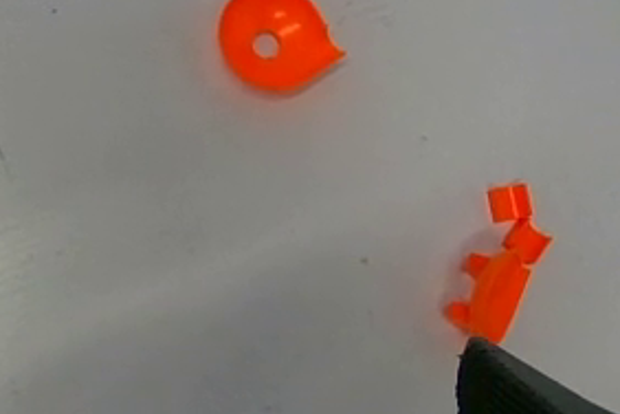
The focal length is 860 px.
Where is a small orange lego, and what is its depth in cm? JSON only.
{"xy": [273, 36], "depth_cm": 36.8}
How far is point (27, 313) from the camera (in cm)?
35.2
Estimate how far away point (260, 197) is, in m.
0.378
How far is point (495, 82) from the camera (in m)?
0.408
